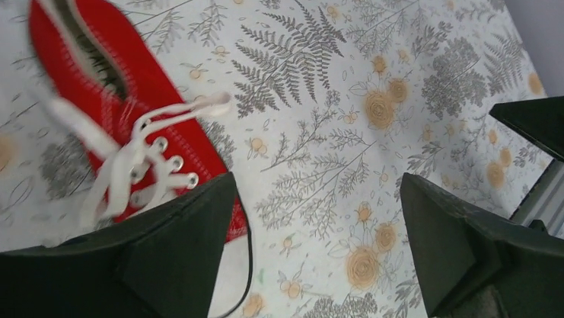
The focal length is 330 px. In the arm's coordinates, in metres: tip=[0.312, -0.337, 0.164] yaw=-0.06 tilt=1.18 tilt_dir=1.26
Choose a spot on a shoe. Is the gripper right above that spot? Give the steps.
Shoe: pixel (119, 106)
Where the gripper would land: (228, 199)
Gap right in the picture ≈ -0.085 m
Gap up in the picture ≈ 0.049 m
Picture right, in the arm's axes = (cos(yaw), sin(yaw)) = (cos(-0.06), sin(-0.06)) = (0.998, -0.060)
Picture up, in the arm's axes = (-sin(yaw), cos(yaw)) = (0.060, 0.998)
Move = gap right · picture right + gap up · picture up = -0.085 · (0.998, -0.060) + 0.049 · (0.060, 0.998) = (-0.082, 0.054) m
Target = tip + move = (0.312, -0.337) + (-0.082, 0.054) = (0.230, -0.283) m
Distance to move = √((-0.082)² + 0.054²) = 0.098 m
Lined up (within 0.02 m)? 0.098 ≥ 0.02, so no
